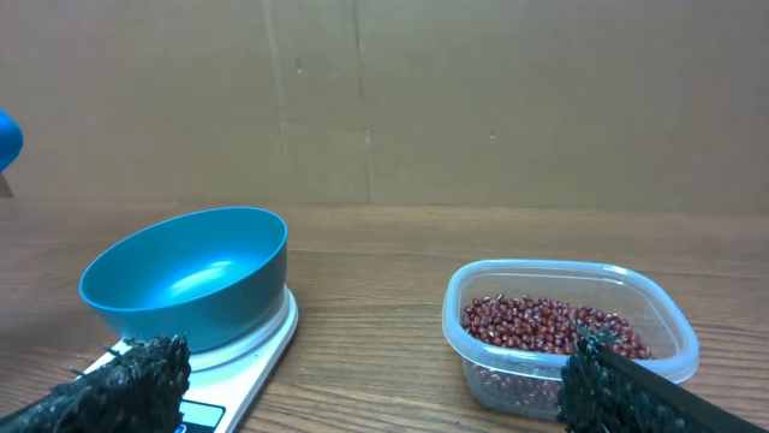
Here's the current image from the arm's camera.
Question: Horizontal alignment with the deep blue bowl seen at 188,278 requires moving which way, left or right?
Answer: Left for the deep blue bowl seen at 188,278.

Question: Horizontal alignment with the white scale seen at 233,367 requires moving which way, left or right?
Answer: Left for the white scale.

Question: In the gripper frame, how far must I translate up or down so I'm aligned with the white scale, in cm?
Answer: Should be 17.3 cm down.

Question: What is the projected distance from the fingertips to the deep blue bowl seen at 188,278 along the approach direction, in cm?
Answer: It's 26.5 cm.

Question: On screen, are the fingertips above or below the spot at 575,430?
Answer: The fingertips appear above the spot at 575,430 in the camera image.

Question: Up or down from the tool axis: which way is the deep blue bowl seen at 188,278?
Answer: The gripper should go down.

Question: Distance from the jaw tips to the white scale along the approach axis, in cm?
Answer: 16.3 cm from the fingertips.

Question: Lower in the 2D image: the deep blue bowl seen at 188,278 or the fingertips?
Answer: The fingertips are lower in the 2D image.

